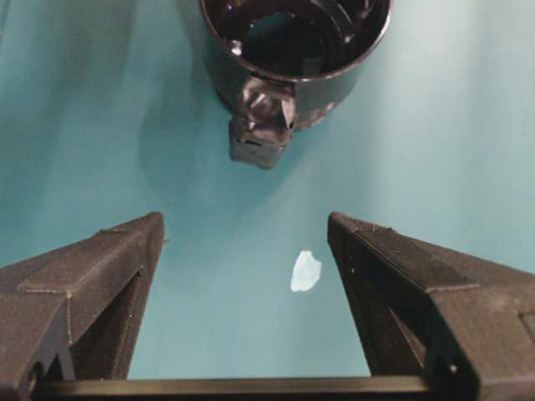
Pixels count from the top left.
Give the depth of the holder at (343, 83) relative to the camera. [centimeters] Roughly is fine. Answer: Depth: 20 centimeters.
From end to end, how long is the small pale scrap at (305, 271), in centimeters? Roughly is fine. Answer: Looks like 2 centimeters.
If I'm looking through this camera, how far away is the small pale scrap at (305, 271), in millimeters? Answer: Around 237 millimeters.
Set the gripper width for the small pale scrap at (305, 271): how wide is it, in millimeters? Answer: Approximately 12 millimeters.
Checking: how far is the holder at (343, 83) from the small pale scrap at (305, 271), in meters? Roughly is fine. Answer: I get 0.08 meters.
